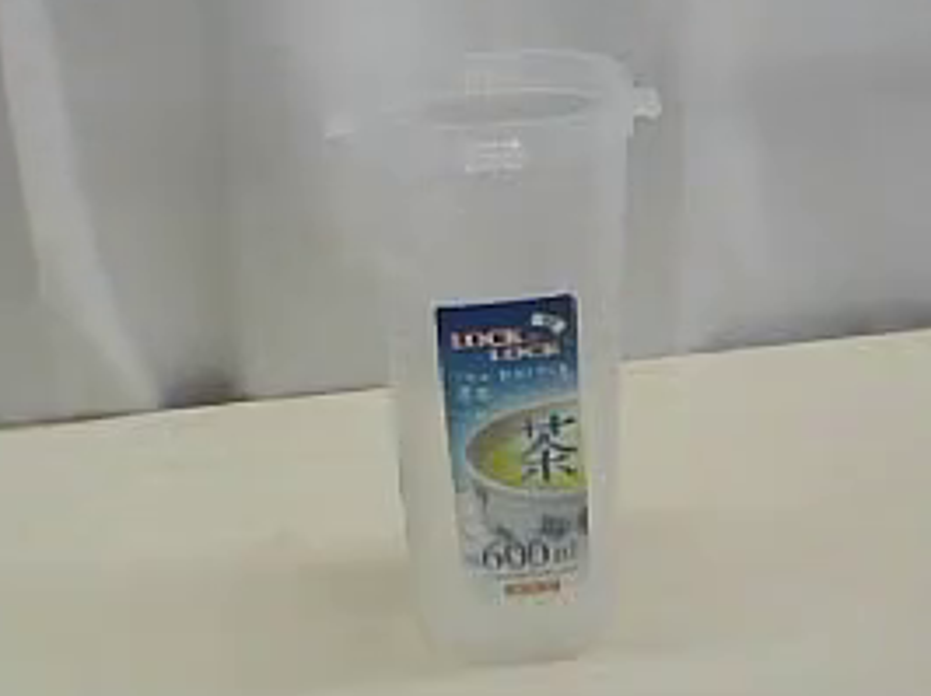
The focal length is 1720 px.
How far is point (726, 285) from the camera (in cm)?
69.9
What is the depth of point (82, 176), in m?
0.647
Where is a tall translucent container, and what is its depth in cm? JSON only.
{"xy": [498, 187], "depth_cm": 44.6}
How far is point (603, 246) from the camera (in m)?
0.463
